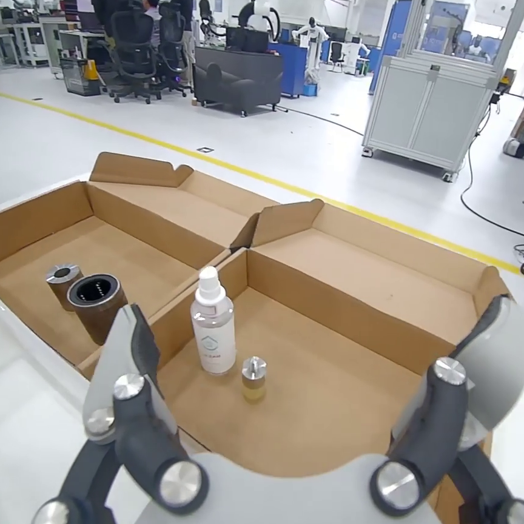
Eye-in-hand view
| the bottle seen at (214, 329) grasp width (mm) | 39 |
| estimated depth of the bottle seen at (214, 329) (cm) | 27.9 |
